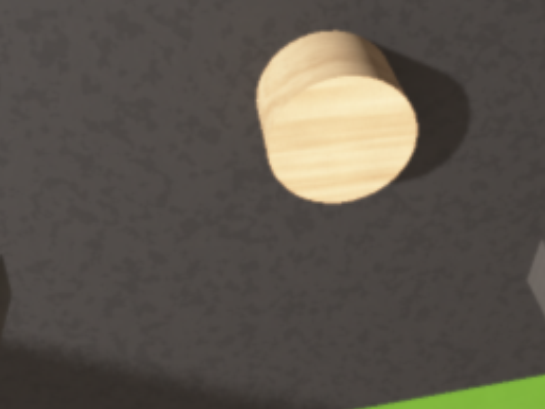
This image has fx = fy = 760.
The straight-line distance between the spot at (225, 147) and the cylinder @ (333, 117) is 59 millimeters.
Measured point to point, the spot at (420, 107) and the spot at (124, 390) are 212 millimeters apart.
The cylinder @ (333, 117) appears at a camera distance of 265 millimeters.
The distance separating the spot at (391, 155) and the spot at (350, 388) is roughly 180 millimeters.
When the spot at (420, 107) and the spot at (124, 390) are compared by camera distance, the farther is the spot at (124, 390).
Out of the spot at (350, 388) and the spot at (391, 155), closest to the camera is the spot at (391, 155).
